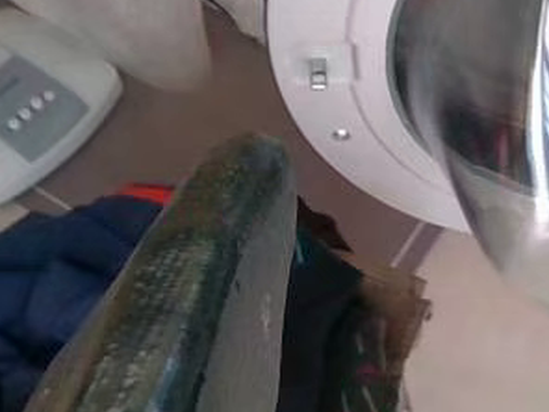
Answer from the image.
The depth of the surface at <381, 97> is 42.8 cm.
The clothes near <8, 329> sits 50.9 cm from the camera.
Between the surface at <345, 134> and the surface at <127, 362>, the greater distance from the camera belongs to the surface at <345, 134>.
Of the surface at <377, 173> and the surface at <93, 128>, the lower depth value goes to the surface at <377, 173>.
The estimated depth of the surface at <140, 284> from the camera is 6.8 cm.
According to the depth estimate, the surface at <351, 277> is 48.4 cm from the camera.
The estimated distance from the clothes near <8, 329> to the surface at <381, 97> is 27.6 cm.
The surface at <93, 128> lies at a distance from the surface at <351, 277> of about 57.8 cm.
